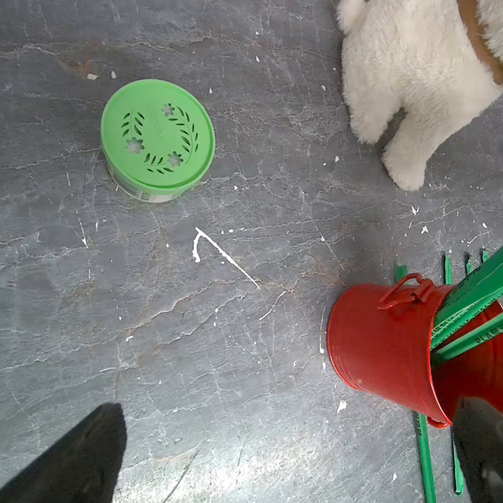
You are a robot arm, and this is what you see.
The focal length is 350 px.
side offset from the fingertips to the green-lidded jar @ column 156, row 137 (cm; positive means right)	-8.3
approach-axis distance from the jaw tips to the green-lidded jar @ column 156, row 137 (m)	0.154
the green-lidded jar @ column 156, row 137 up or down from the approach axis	up
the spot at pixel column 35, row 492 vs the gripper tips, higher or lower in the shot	lower
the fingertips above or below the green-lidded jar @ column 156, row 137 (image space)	below
